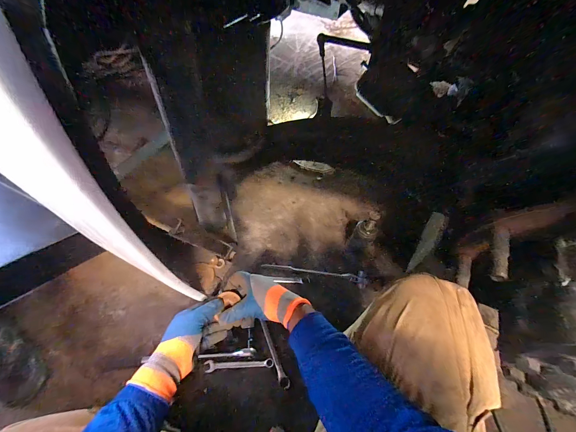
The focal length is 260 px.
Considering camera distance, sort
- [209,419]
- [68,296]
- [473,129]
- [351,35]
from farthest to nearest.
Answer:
[351,35]
[68,296]
[209,419]
[473,129]

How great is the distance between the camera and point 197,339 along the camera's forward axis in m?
0.421

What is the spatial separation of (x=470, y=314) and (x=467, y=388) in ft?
0.321

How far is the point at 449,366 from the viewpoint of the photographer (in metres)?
0.352

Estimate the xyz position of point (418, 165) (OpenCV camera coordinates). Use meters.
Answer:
(0.388, -0.149, 0.767)

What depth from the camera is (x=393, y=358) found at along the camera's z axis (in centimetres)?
38.1

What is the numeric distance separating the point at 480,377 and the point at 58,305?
1.020 m

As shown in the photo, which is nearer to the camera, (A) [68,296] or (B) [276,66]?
(A) [68,296]

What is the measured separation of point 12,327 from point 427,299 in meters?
0.991

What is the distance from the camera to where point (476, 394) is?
1.139 ft

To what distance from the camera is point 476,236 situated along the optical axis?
459mm

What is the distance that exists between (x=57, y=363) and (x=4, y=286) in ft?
0.815

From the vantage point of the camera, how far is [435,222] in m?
0.685

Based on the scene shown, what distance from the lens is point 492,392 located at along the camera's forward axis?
1.156 ft

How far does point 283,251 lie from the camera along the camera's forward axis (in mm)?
905

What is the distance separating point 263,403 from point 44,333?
63.3 centimetres

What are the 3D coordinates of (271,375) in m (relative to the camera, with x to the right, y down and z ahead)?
(-0.047, 0.445, 0.721)

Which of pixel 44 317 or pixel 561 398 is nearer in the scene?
pixel 561 398

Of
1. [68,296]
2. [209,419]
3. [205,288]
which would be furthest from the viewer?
[68,296]

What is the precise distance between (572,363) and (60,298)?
111.5 centimetres

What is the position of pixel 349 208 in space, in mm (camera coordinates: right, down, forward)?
(248, -29, 1037)

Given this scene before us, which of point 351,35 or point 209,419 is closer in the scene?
point 209,419

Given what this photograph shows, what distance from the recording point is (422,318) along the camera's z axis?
0.376 meters
